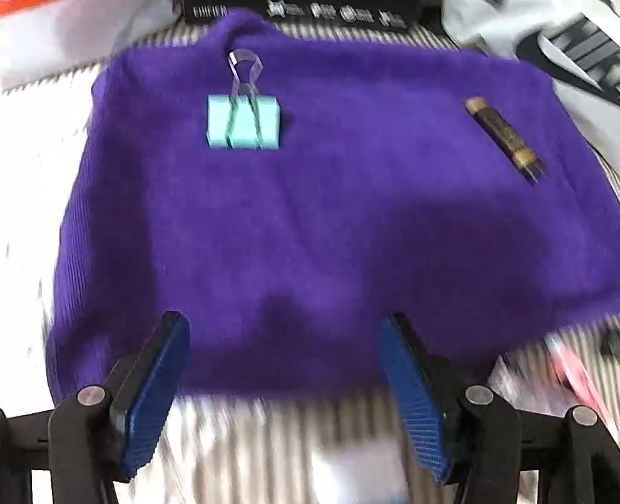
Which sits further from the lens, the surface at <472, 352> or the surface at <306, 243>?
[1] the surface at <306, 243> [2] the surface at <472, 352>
1
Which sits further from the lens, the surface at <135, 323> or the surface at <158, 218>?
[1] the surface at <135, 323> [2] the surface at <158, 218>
2
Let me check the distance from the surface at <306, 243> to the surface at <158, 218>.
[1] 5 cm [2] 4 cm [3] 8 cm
3
